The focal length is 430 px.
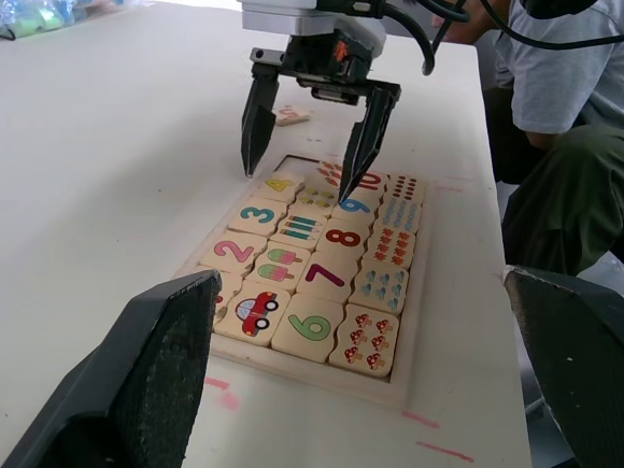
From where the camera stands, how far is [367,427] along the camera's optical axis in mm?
173

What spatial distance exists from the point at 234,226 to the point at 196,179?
0.07m

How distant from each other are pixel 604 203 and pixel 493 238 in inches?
24.45

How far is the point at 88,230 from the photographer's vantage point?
25.8 centimetres

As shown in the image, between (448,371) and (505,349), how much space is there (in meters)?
0.04

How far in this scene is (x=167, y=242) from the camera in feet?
0.83

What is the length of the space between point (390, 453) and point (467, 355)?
0.07m

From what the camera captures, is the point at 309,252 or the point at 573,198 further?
the point at 573,198

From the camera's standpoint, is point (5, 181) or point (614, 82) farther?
point (614, 82)

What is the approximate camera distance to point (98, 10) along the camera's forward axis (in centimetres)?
65.0

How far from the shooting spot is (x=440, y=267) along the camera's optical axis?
25.6 cm

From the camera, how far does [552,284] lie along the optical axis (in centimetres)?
8.3

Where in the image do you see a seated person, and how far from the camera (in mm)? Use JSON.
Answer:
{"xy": [583, 78], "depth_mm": 831}

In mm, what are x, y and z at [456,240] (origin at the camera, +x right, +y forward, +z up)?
(95, 278, -4)

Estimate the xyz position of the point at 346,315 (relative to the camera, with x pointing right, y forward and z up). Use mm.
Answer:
(18, 215, -41)

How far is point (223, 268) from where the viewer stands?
236mm

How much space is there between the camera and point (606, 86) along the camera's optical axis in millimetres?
862

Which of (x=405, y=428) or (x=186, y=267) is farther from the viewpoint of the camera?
(x=186, y=267)
